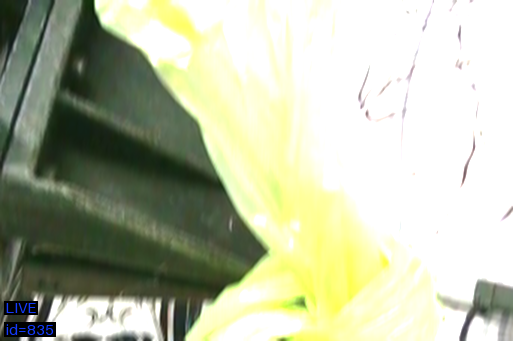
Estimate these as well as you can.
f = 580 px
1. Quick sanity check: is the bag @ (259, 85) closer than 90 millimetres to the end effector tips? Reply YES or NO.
YES
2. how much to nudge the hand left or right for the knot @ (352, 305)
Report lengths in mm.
14 millimetres to the right
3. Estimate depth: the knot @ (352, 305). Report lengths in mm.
118 millimetres
